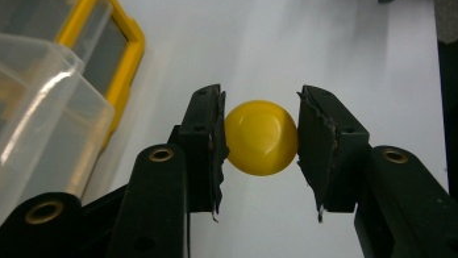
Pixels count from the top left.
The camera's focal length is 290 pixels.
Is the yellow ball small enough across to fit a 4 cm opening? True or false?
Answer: true
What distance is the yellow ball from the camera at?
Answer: roughly 8.9 cm
